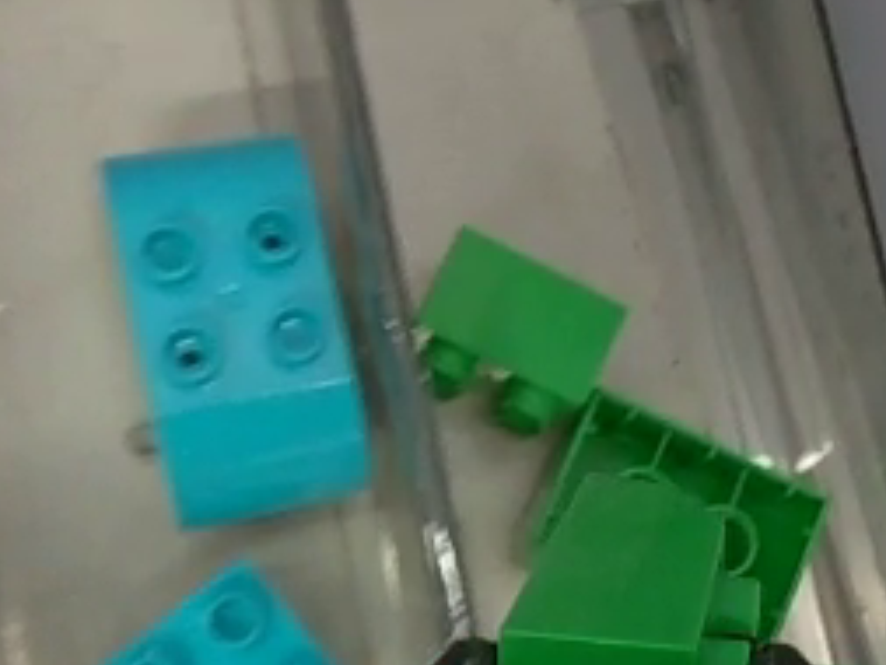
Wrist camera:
**Seen from the camera, in which direction would pushing the green bricks at column 520, row 316 sideways never bring it nearer to the teal bricks at column 229, row 327: left or right?**
right

**From the camera's perspective, is 'to the right of the teal bricks at column 229, row 327' a wrong description of where the green bricks at column 520, row 316 is?**
no

**If you moved straight from the lens to each object at the same pace, which trip, to the green bricks at column 520, row 316 or the green brick at column 625, row 607, would be slower?**
the green bricks

**Would the teal bricks at column 229, row 327 need a longer hook than the green brick at column 625, row 607 to pull it in to the camera?**
yes

**If you read the image row by row starting at the top edge, which of the teal bricks at column 229, row 327 or the green brick at column 625, row 607 comes up first?**
the teal bricks

**On which side should I place a label so it sits over the green brick at column 625, row 607, left or right?**
right

